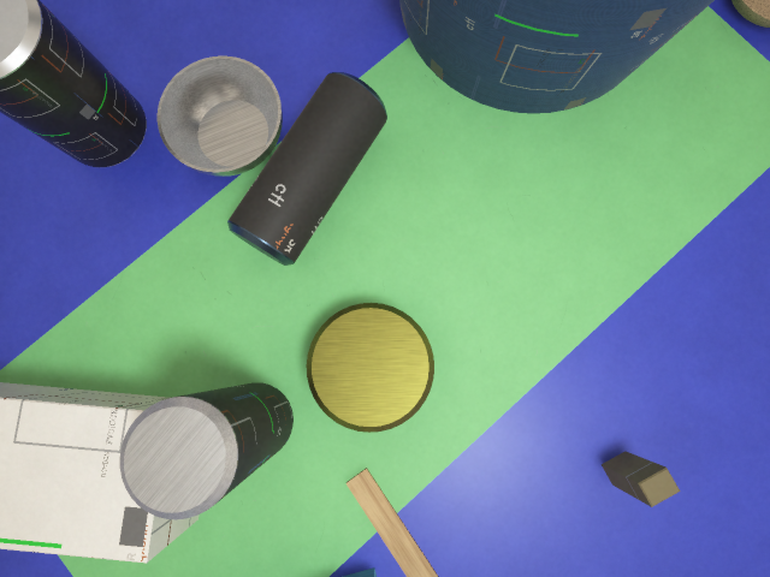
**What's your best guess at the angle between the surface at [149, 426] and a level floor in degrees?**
1 degree

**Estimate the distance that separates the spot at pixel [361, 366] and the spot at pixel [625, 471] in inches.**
7.2 inches

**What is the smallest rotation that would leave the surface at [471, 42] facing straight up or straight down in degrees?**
84 degrees

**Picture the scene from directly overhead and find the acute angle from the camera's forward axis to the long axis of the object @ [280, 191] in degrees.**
35 degrees

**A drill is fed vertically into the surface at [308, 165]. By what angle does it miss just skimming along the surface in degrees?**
75 degrees

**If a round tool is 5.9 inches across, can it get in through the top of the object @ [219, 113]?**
no

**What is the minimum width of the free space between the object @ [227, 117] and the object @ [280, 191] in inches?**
0.2 inches

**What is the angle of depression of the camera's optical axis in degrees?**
82 degrees

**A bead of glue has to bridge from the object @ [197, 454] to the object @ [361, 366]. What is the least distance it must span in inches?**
0.8 inches

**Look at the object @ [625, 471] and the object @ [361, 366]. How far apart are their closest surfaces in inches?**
5.2 inches

